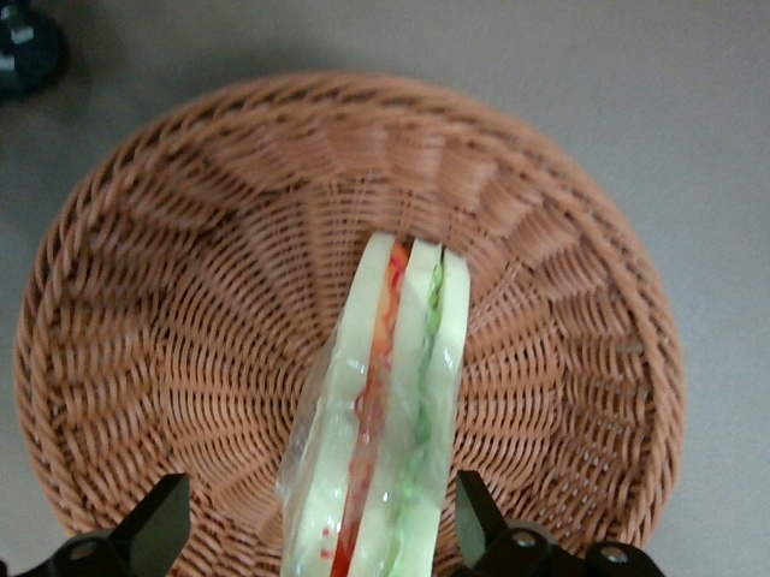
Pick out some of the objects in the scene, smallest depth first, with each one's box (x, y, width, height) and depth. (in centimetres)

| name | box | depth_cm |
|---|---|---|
| wrapped sandwich | [280, 233, 189, 344] | 15.0 |
| brown wicker basket | [16, 72, 669, 504] | 23.7 |

